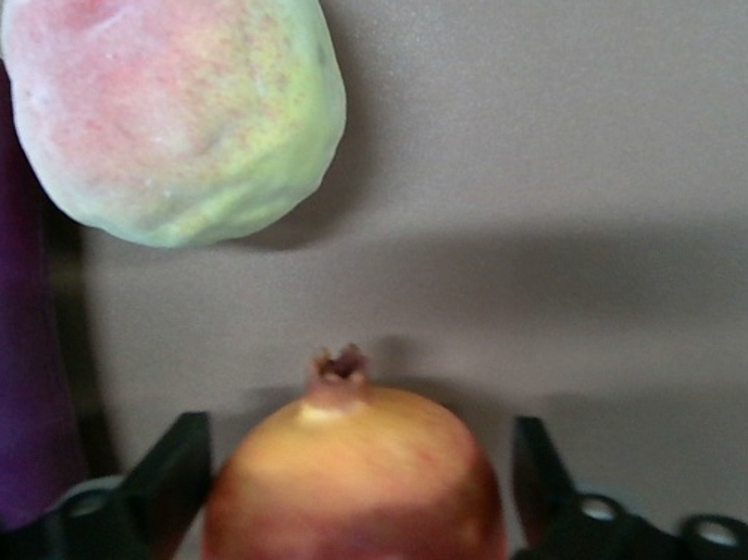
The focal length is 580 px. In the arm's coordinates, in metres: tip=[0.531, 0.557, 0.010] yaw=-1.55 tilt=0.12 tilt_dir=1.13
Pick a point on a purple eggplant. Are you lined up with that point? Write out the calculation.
Purple eggplant: pixel (2, 436)
Where the gripper would land: (367, 433)
Offset right in the image: about -0.094 m
Offset up in the image: about 0.006 m
Image right, in the arm's axes = (cos(yaw), sin(yaw)) = (cos(-1.55), sin(-1.55)) = (0.021, -1.000)
Image up, in the arm's axes = (-sin(yaw), cos(yaw)) = (1.000, 0.021)
Move = offset right * image right + offset up * image up = -0.094 * (0.021, -1.000) + 0.006 * (1.000, 0.021) = (0.004, 0.094) m
New position = tip + move = (0.531, 0.557) + (0.004, 0.094) = (0.535, 0.651) m
Length of the move = sqrt(0.004^2 + 0.094^2) = 0.094 m
Lined up (within 0.02 m)? 0.094 >= 0.02, so no
